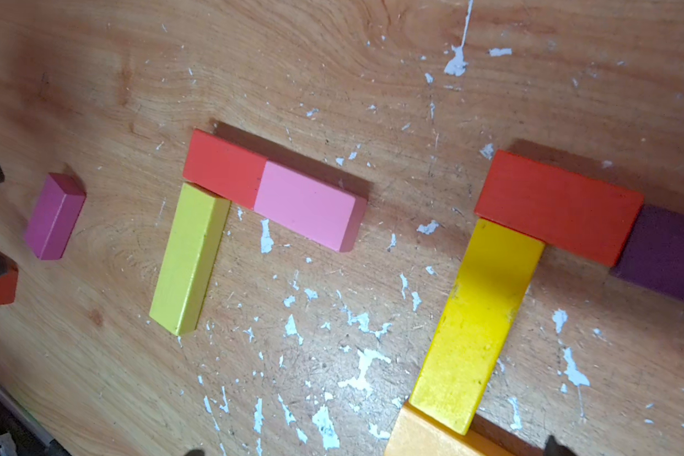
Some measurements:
If the brighter yellow bar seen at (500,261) and the pink block seen at (297,201) swapped places, on which side of the pink block seen at (297,201) would the brighter yellow bar then be in the image, left or right? -> Left
If the pink block seen at (297,201) were pulled directly toward the brighter yellow bar, would it move to the right or left in the image? -> Right
If this photo were flipped top-to-bottom, on which side would the red block seen at (570,210) appear, left or right? -> Right
